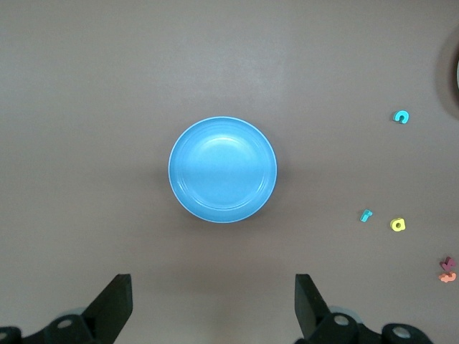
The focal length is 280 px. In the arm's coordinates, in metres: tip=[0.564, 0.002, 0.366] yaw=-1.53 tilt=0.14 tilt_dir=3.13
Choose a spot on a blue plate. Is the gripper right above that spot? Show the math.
Blue plate: at (222, 160)
Where the gripper would land: (227, 163)
Gap right in the image ≈ -0.009 m
Gap up in the image ≈ 0.004 m
Image right, in the arm's axes = (cos(yaw), sin(yaw)) = (cos(-1.53), sin(-1.53)) = (0.041, -0.999)
Image up, in the arm's axes = (-sin(yaw), cos(yaw)) = (0.999, 0.041)
Move = gap right × image right + gap up × image up = -0.009 × (0.041, -0.999) + 0.004 × (0.999, 0.041) = (0.004, 0.009) m
Goal = tip + move = (0.564, 0.002) + (0.004, 0.009) = (0.568, 0.011) m
Distance to move = √(0.004² + 0.009²) = 0.010 m
Lined up (within 0.02 m)? 0.010 < 0.02, so yes
